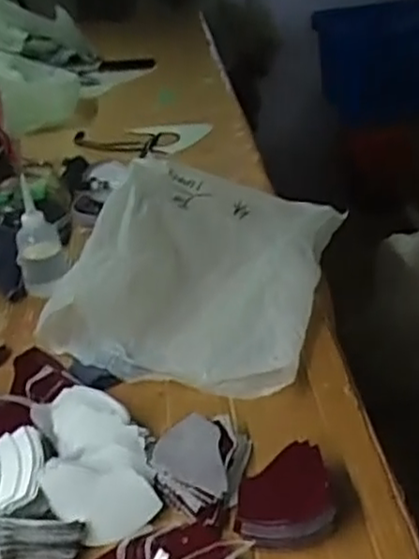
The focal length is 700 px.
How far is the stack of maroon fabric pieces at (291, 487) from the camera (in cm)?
62.7
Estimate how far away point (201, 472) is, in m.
0.65
